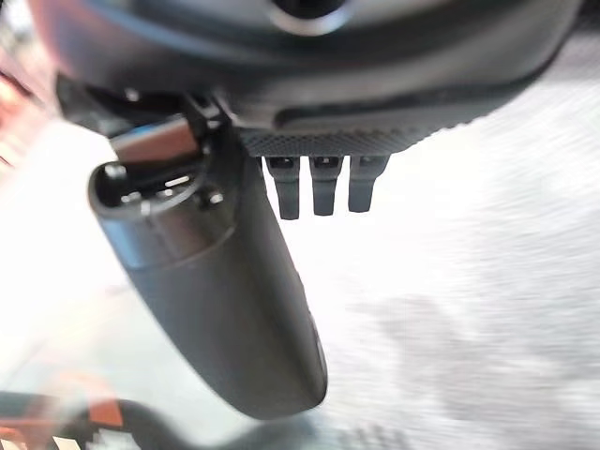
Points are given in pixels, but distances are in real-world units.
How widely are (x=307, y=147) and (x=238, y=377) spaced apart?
2.43 inches

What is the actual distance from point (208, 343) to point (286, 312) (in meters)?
0.019

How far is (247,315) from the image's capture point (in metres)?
0.062

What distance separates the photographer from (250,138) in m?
0.064

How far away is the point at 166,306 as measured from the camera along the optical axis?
0.189ft

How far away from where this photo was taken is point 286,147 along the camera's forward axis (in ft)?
0.240

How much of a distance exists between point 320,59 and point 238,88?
0.046ft

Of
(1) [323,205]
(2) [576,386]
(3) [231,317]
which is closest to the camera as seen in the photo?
(3) [231,317]

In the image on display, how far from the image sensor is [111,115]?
0.164ft

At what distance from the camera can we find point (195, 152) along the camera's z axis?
0.174 feet

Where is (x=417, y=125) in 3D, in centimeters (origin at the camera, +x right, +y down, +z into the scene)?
(2.3, -2.1, 5.5)

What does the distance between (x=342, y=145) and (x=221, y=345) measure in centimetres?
5.7

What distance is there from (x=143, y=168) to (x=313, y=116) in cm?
3.4

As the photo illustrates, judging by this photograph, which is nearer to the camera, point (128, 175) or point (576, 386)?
point (128, 175)

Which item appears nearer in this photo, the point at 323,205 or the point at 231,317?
the point at 231,317

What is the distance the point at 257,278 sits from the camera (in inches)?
2.38

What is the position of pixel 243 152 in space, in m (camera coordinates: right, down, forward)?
(-0.011, -0.017, 0.057)

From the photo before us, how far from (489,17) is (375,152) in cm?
3.8

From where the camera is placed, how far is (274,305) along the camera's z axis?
0.213ft

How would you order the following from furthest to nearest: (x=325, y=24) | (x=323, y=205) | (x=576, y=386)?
1. (x=576, y=386)
2. (x=323, y=205)
3. (x=325, y=24)

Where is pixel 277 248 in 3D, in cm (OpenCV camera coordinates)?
(-0.5, 0.4, 6.6)

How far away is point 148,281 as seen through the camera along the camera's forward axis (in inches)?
2.14

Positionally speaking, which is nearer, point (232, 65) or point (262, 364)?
point (232, 65)
